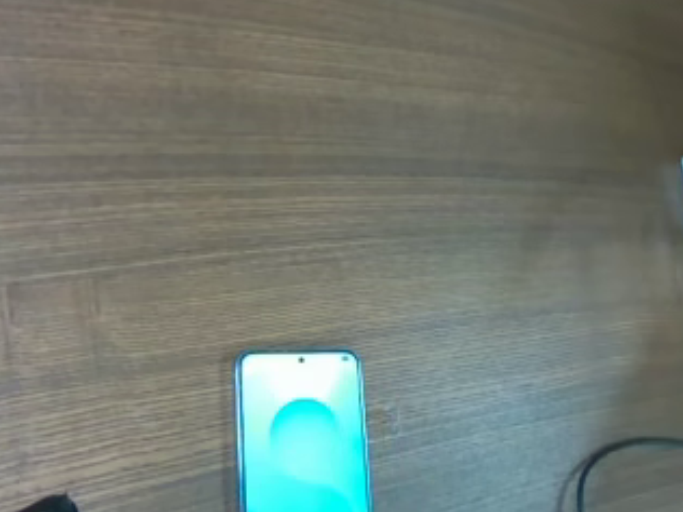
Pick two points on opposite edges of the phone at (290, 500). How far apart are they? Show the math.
Real size ≈ 6.7 cm
Edge pixels: (240, 503), (368, 496)
Apparent size = sqrt((368 - 240)^2 + (503 - 496)^2) = 128 px
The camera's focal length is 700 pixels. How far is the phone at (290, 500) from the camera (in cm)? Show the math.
Depth = focal length * real size / apparent size = 700 * 6.7 / 128 = 36.6 cm
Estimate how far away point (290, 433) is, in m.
0.363
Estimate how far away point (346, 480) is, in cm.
37.3
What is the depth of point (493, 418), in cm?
44.6
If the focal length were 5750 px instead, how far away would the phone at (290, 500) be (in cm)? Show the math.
Depth = focal length * real size / apparent size = 5750 * 6.7 / 128 = 301.0 cm
